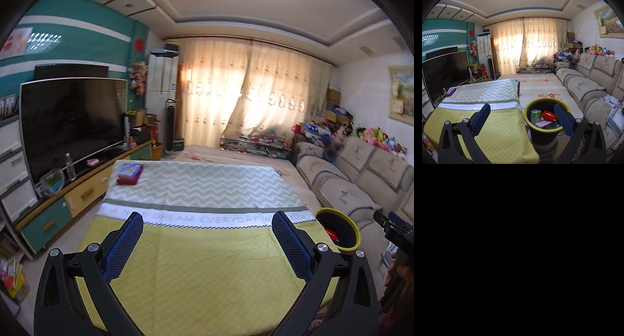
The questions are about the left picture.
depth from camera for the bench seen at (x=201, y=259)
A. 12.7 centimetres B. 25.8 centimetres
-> B
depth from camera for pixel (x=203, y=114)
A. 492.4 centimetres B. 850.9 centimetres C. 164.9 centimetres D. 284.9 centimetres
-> D
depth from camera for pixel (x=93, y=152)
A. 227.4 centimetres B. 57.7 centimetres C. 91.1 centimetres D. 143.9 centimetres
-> D
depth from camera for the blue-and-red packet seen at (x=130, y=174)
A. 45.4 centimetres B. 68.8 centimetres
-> A
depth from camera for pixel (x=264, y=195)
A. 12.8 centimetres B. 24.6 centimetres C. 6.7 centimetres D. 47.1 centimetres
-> D
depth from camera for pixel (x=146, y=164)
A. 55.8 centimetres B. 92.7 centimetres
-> A
